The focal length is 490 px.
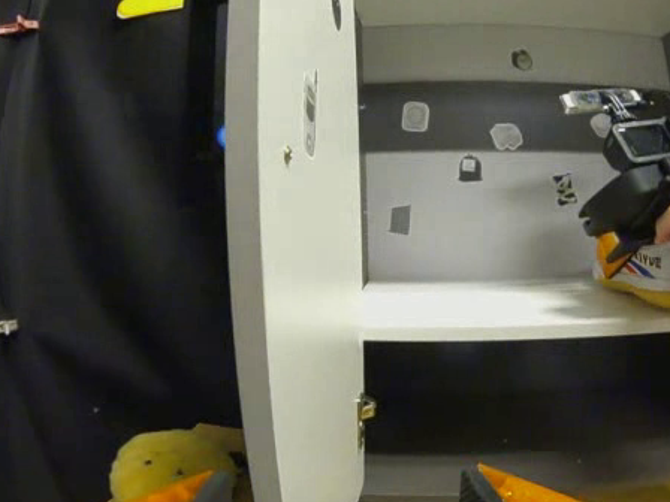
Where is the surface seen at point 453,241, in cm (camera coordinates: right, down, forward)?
(17.3, -1.6, 68.1)

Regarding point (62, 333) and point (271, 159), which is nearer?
point (271, 159)

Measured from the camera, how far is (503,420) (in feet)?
1.85

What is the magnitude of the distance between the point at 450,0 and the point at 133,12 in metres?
0.67

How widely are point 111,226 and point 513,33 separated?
2.631ft

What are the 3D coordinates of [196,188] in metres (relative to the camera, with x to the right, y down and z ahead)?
(-0.254, -0.129, 0.845)

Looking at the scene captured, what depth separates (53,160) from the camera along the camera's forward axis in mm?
829

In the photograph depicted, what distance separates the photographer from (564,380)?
25.99 inches

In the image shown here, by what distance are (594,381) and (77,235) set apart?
98.1 centimetres

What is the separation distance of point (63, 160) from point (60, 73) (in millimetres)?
216

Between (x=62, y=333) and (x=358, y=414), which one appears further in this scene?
(x=62, y=333)

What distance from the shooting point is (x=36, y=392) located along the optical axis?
31.78 inches

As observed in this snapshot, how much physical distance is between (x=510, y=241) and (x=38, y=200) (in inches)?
33.97

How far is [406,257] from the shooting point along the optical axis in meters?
0.69

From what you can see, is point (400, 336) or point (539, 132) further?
point (539, 132)

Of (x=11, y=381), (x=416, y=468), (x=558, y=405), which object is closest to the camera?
(x=416, y=468)

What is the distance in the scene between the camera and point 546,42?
2.036ft

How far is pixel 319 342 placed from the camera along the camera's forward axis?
26.8 cm

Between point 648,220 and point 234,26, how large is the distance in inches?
14.33

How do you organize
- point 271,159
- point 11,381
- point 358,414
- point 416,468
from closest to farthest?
point 271,159 < point 358,414 < point 416,468 < point 11,381

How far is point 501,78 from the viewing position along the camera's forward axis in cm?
64.0

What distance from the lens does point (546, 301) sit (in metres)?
0.51

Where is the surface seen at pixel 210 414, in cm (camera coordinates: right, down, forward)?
(-24.9, 36.9, 87.7)
